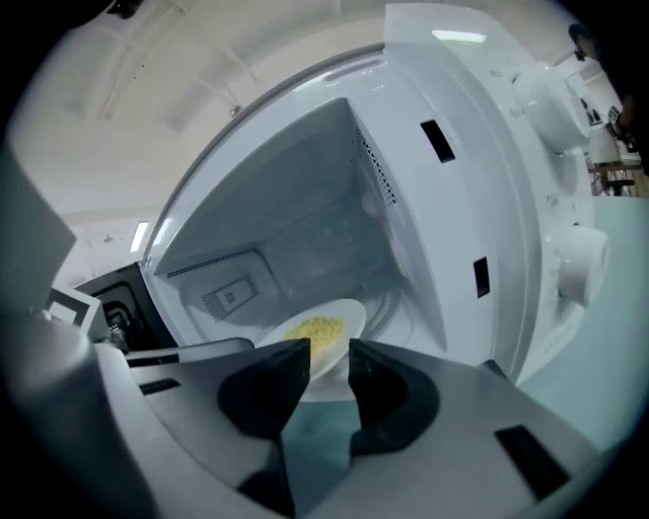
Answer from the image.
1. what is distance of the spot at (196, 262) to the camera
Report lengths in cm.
approximately 20.7 centimeters
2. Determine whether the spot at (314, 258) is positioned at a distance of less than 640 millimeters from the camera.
yes
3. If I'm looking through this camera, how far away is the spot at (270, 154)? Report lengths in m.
approximately 0.085 meters
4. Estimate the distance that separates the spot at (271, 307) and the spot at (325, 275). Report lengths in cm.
approximately 15.7 centimeters
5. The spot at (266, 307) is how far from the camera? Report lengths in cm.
approximately 34.8 centimeters
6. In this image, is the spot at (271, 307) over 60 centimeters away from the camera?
no
